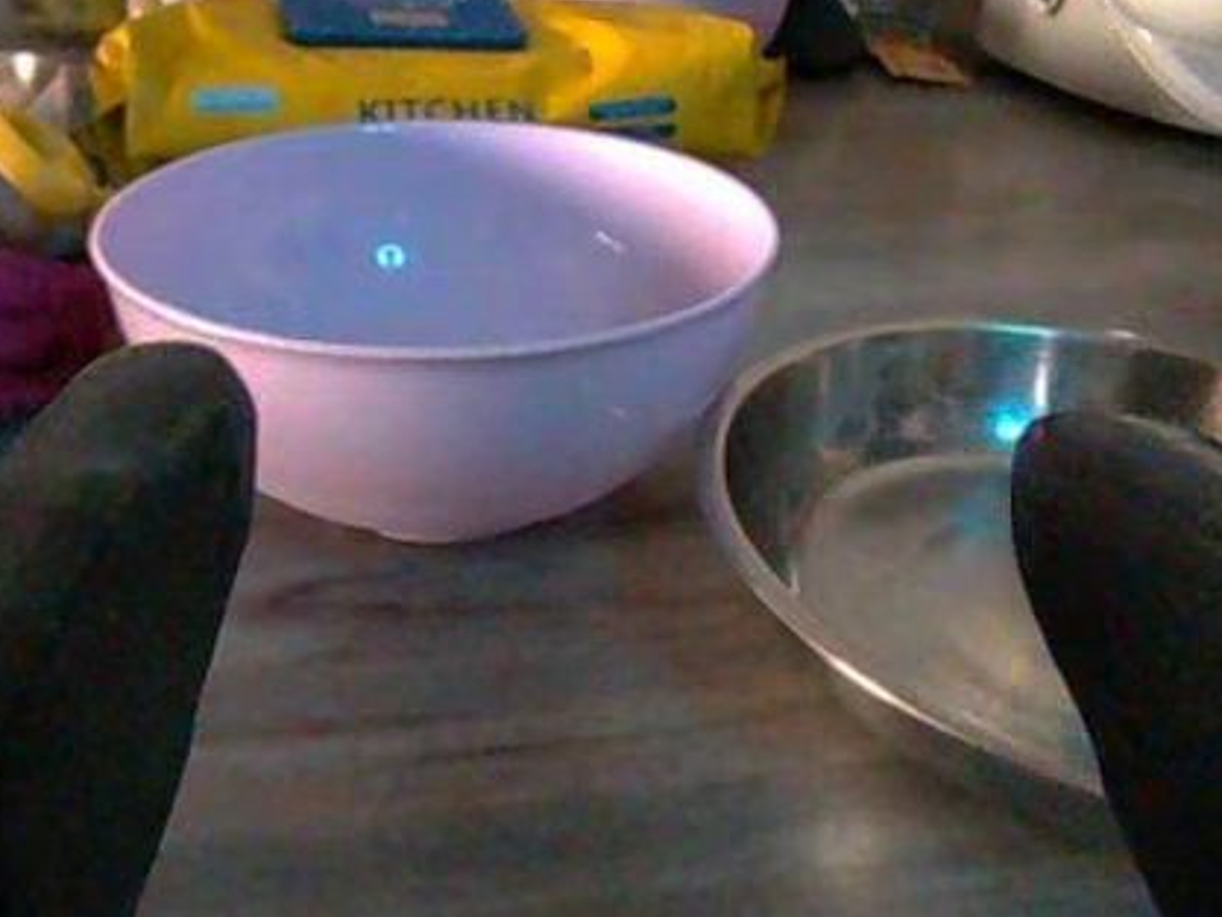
Prompt: Does the bowl have a width larger than 4.8 cm? (Y/N)
Response: Y

Prompt: What's the depth of the bowl in this frame?
Response: approx. 29.5 cm

